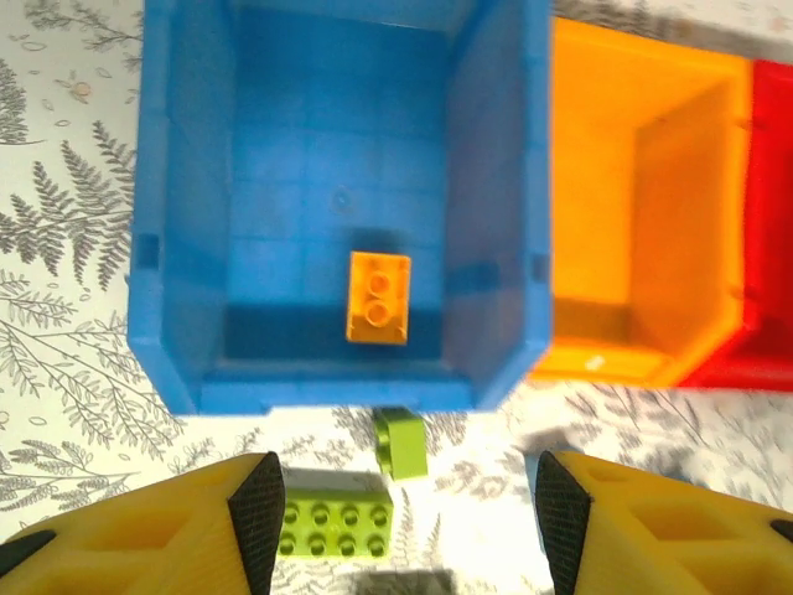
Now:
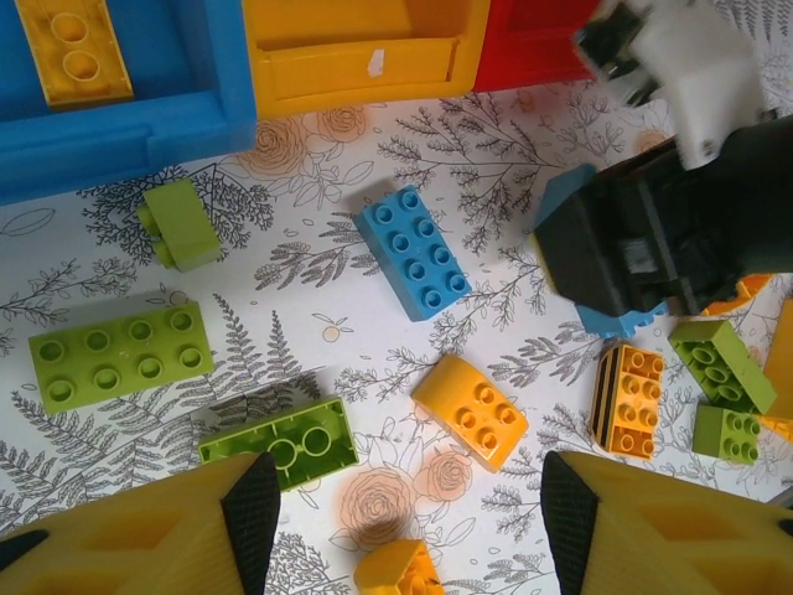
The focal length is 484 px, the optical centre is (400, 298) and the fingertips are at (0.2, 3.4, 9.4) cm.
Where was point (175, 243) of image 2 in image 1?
[398, 465]
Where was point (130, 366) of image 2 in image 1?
[334, 541]
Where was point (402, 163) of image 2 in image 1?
[580, 417]
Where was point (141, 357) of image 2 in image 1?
[344, 537]
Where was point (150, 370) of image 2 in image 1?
[346, 548]
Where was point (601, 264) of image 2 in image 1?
out of view
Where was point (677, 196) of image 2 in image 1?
out of view
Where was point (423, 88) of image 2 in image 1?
[624, 378]
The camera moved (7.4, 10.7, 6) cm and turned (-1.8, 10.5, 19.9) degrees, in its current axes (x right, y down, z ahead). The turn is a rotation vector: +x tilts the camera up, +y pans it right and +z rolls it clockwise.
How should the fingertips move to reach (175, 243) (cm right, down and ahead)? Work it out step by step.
In image 1: (398, 465)
Lens distortion: small
Corrected for the turn = (398, 465) rotated by (1.8, -10.5, -19.9) degrees = (365, 455)
Parallax in y = 455 - 243 = 212 px
Pixels from centre = 455 - 298 = 157 px
Depth = (focal length · move down - pixels from centre · move ahead) / parallax = (484 · 10.7 - 157 · 6) / 212 = (5178.8 - 942) / 212 = 4236.8 / 212 = 20.0 cm
Right of the camera = (x - centre x) · depth / focal length = (175 - 400) · 20.0 / 484 = -9.3 cm
Down from the camera = (y - centre y) · depth / focal length = (243 - 298) · 20.0 / 484 = -2.3 cm
From the fingertips = (right, down, depth) - fingertips = (-9.3, -2.3, 20.0) - (0.2, 3.4, 9.4) = (-9.5, -5.7, 10.6) cm
Would closing now pinch that exact spot? no
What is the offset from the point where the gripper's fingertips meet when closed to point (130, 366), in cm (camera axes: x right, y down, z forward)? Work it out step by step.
In image 1: (334, 541)
Lens distortion: small
Corrected for the turn = (334, 541) rotated by (1.8, -10.5, -19.9) degrees = (331, 552)
Parallax in x = 331 - 130 = 201 px
Pixels from centre = 331 - 400 = -69 px
Depth = (focal length · move right - pixels from centre · move ahead) / parallax = (484 · 7.4 - (-69) · 6) / 201 = (3581.6 - (-414)) / 201 = 3995.6 / 201 = 19.9 cm
Right of the camera = (x - centre x) · depth / focal length = (130 - 400) · 19.9 / 484 = -11.1 cm
Down from the camera = (y - centre y) · depth / focal length = (366 - 298) · 19.9 / 484 = 2.8 cm
From the fingertips = (right, down, depth) - fingertips = (-11.1, 2.8, 19.9) - (0.2, 3.4, 9.4) = (-11.3, -0.6, 10.5) cm
Would closing now pinch that exact spot? no
